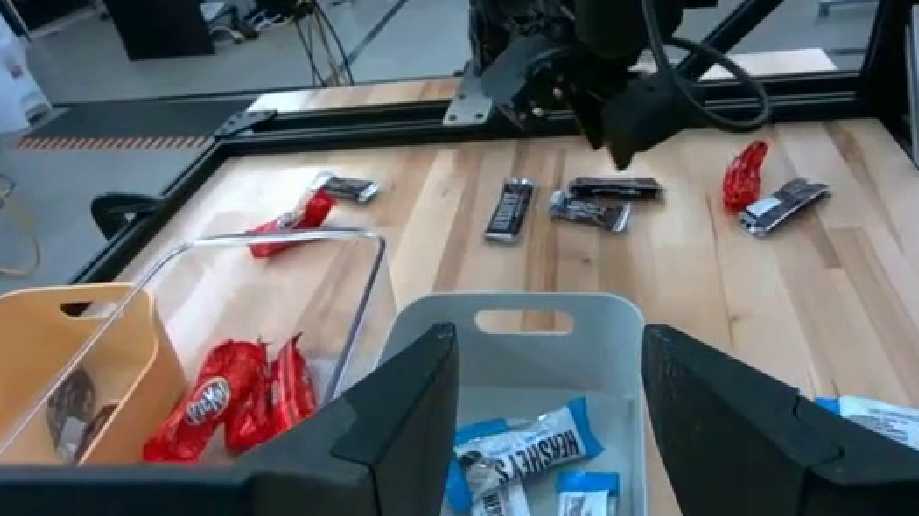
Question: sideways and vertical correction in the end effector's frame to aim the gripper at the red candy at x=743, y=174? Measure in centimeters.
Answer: Right by 19.9 cm, down by 5.1 cm

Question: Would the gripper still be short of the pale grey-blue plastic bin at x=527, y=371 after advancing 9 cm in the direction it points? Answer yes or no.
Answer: Yes

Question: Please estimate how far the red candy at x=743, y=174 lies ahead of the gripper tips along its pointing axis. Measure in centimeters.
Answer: Approx. 38.7 cm

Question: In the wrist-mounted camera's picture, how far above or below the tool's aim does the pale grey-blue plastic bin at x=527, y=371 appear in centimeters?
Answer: Down by 13.8 cm

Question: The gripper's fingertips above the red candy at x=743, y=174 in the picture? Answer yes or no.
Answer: No

